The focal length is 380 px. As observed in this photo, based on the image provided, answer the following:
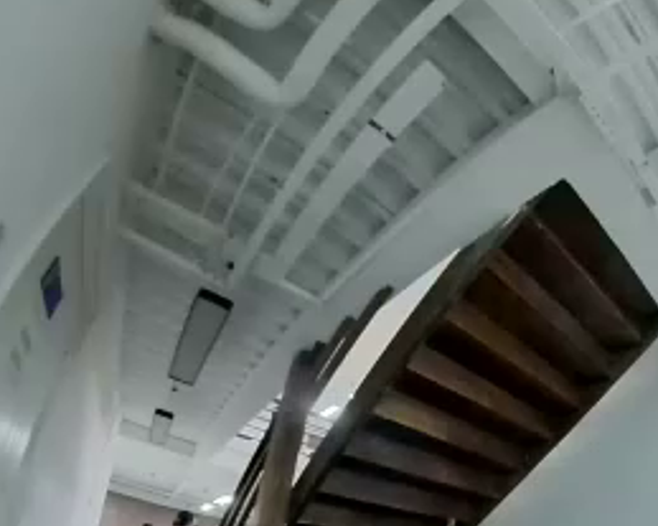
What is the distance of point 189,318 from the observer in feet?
7.808

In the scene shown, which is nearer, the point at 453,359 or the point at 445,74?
the point at 445,74

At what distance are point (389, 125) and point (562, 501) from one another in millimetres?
2050

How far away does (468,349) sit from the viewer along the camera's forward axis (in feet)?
5.503

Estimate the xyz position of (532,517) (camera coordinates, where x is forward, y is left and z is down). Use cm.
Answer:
(167.1, -109.0, 144.9)

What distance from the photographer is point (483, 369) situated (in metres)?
1.731

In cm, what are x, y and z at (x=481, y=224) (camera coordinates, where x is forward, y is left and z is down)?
(152.6, -58.5, -17.8)

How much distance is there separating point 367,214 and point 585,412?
5.398ft

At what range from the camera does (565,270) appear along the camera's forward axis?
152.9 cm

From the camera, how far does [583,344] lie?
1639 mm

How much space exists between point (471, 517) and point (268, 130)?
2.435m

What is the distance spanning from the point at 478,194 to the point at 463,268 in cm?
30.2

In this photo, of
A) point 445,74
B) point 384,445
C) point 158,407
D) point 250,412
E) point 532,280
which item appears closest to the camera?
point 445,74

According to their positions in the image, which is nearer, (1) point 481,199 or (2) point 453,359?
(1) point 481,199

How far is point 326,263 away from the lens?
227.4 cm

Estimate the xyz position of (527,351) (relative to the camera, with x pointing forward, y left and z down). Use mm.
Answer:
(1710, -954, 402)

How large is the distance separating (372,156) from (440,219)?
1.232 ft

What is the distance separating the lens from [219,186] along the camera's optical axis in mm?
2079

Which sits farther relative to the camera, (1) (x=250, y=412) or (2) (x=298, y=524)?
(1) (x=250, y=412)

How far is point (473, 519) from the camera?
199.6 cm

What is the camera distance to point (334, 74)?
61.86 inches

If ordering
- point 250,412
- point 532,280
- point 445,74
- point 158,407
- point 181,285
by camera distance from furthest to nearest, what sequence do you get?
point 158,407
point 250,412
point 181,285
point 532,280
point 445,74

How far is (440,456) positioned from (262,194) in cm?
164.2
